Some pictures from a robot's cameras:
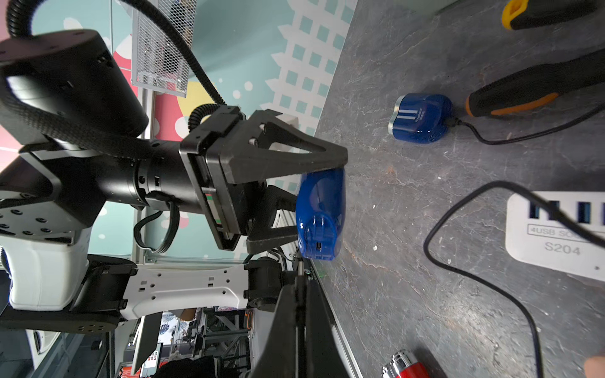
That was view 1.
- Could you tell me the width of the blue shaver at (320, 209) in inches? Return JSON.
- {"result_in": 1.3}
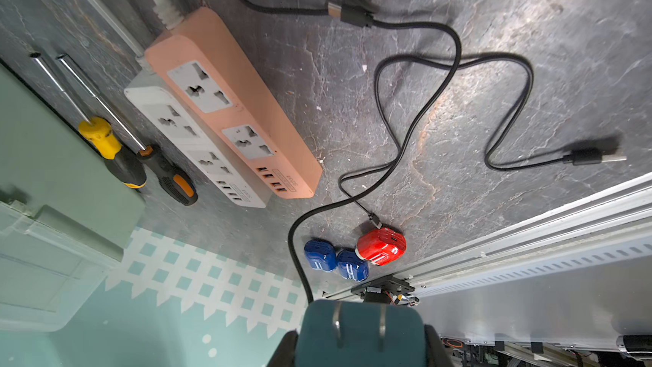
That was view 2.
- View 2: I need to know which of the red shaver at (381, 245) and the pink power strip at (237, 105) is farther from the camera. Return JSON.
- {"result": "red shaver"}
